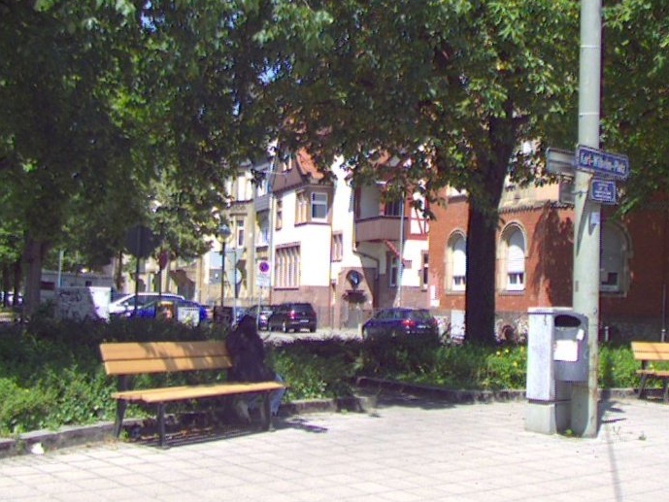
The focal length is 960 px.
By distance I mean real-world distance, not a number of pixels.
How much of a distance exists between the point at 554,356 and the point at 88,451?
531 centimetres

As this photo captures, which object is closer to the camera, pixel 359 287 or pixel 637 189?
pixel 637 189

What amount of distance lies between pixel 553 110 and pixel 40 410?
921cm

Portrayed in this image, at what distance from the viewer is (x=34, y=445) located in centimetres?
741

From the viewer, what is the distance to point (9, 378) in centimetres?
795

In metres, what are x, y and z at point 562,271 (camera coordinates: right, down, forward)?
(8.27, 0.77, 36.22)

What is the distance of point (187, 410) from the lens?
9.24 metres

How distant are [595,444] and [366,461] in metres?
3.01

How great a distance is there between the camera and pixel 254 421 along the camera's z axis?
31.2ft

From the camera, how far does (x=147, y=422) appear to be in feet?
28.3

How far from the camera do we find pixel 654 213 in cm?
3648

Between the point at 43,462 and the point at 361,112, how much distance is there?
21.9 ft

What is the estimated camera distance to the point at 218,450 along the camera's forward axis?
7.90 metres

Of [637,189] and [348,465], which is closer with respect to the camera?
[348,465]

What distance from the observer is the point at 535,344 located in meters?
10.7

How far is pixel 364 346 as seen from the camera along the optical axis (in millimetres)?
17060

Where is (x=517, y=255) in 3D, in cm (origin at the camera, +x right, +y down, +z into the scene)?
(707, 23, 3855)

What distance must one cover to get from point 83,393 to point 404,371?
24.9 ft

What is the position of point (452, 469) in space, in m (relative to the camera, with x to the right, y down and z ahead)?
(0.95, 1.72, 7.87)

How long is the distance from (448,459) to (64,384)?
3.47 metres

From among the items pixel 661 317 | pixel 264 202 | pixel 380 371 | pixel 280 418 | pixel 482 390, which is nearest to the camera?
pixel 280 418

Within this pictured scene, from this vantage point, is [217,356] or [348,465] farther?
[217,356]

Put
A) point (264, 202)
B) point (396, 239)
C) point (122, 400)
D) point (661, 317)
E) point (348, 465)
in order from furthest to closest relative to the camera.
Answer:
1. point (264, 202)
2. point (396, 239)
3. point (661, 317)
4. point (122, 400)
5. point (348, 465)
